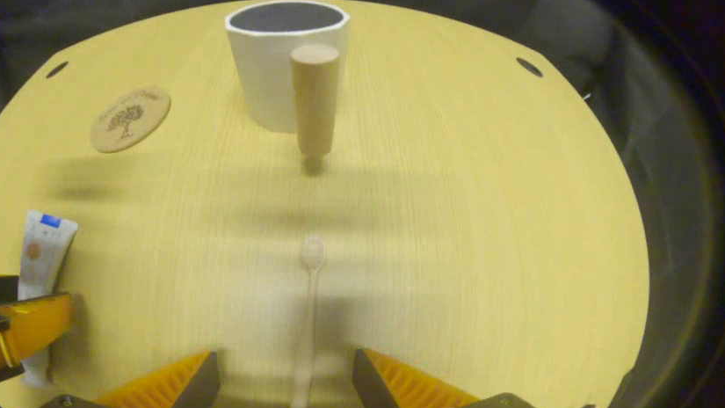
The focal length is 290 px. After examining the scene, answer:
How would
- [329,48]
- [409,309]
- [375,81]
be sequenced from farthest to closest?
[375,81], [409,309], [329,48]

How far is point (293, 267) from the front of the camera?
6.54 inches

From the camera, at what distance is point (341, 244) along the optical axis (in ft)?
0.587

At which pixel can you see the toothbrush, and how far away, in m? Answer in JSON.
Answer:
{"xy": [303, 353], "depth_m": 0.143}

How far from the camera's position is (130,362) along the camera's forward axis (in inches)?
4.34

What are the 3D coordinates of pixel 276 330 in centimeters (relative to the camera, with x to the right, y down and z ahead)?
(-4.8, 8.5, 14.7)

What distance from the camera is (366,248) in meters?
0.181

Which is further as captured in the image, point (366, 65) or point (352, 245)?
point (366, 65)

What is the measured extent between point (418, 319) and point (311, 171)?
0.136 metres

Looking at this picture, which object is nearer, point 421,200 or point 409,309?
point 409,309

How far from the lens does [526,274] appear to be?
198mm

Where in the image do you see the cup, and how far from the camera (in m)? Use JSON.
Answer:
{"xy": [273, 59], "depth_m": 0.143}

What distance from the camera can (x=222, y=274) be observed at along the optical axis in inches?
6.09

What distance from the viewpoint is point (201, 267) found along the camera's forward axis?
0.153 meters

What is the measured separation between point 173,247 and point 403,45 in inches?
14.29

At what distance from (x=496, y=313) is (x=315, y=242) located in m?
0.147

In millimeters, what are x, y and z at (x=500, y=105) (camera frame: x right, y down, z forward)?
(171, -134, 288)

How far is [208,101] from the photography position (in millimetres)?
216

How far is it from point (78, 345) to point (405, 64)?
437mm
